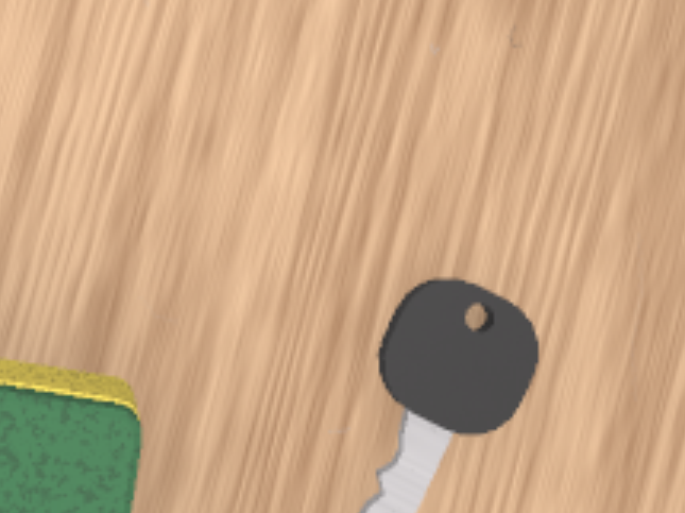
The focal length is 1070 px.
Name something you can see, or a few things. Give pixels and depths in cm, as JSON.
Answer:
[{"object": "key", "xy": [438, 399], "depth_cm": 15.9}]

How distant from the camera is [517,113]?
0.16 metres

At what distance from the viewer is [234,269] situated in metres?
0.15

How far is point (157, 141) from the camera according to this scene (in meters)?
0.15

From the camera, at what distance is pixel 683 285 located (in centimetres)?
17.0

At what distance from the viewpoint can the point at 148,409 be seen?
0.503ft
